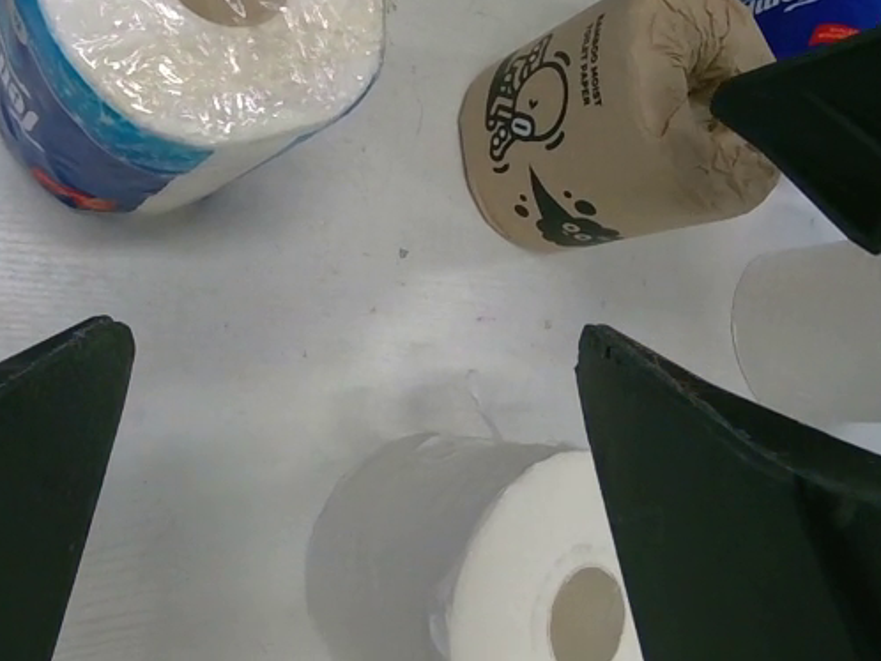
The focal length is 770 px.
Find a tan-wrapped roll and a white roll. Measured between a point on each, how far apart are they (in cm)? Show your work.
Tan-wrapped roll: at (602, 156), depth: about 31.1 cm
White roll: at (867, 329), depth: about 40.8 cm
Difference across the image: about 19.1 cm
Depth difference = 40.8 - 31.1 = 9.7 cm
Distance = sqrt(difference across the image^2 + depth difference^2) = sqrt(19.1^2 + 9.7^2) = 21.4 cm
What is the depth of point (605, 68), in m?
0.301
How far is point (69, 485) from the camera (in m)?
0.121
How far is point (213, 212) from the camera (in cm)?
31.6
